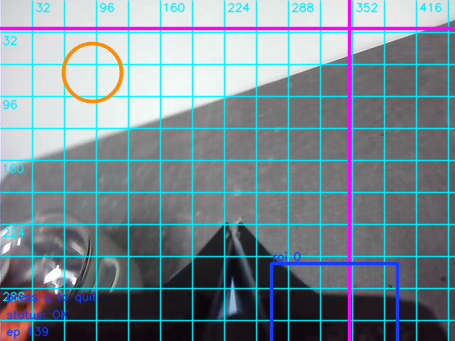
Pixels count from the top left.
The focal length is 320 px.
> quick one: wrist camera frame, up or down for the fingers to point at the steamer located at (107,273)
Down.
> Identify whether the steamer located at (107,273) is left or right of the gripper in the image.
Left.
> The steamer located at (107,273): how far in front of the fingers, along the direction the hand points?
19.1 cm.
